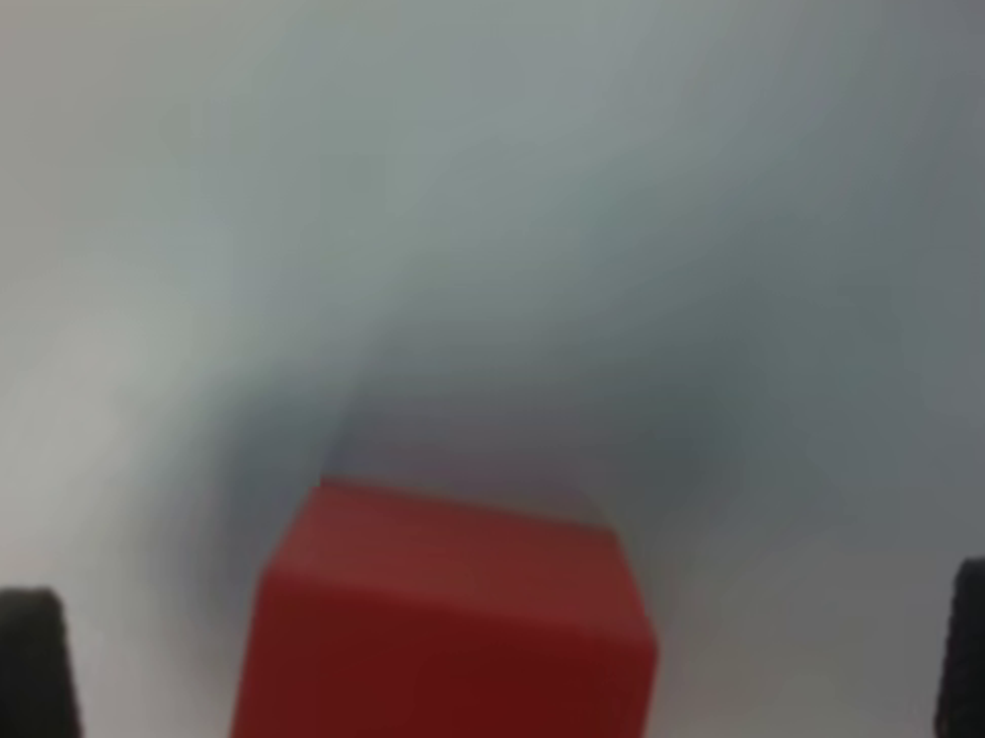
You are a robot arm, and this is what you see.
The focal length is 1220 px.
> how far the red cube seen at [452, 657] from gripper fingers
~0.8 centimeters
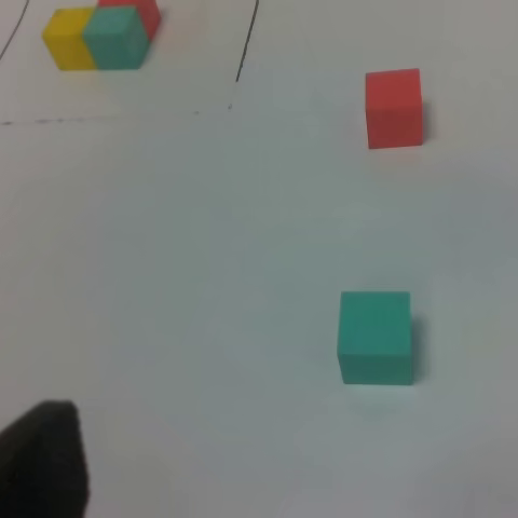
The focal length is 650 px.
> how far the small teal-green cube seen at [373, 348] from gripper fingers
~24.5 centimeters
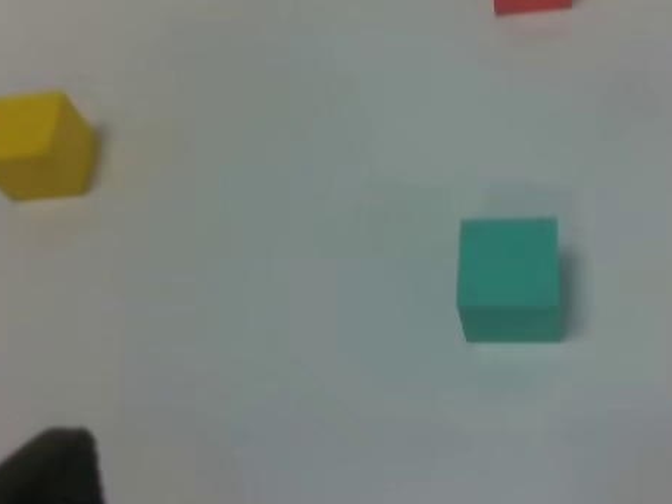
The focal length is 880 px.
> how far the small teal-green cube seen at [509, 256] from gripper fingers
~24.9 centimeters
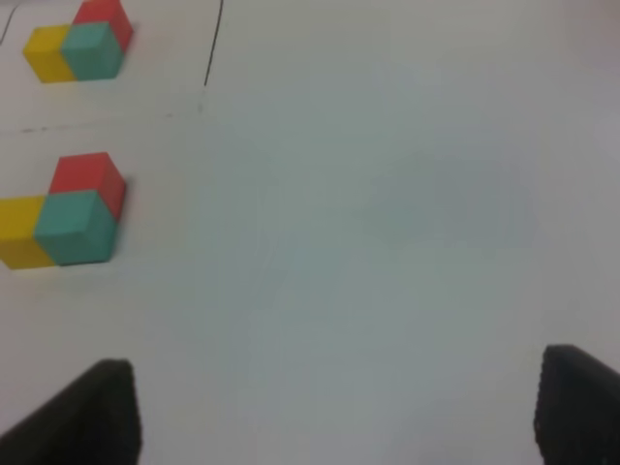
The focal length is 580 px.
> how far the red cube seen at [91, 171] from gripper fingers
~39.1 centimeters
